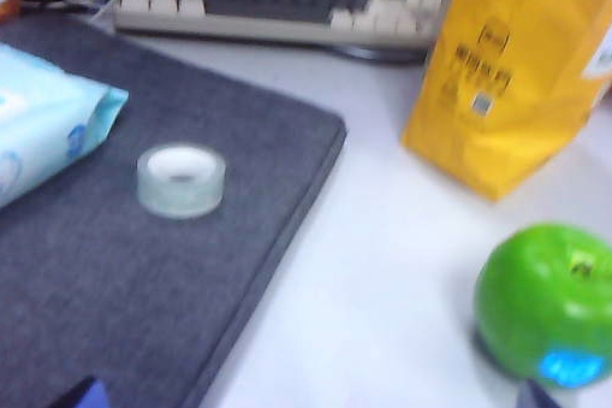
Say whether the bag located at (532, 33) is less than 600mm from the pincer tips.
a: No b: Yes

b

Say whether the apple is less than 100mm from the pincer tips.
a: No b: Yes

a

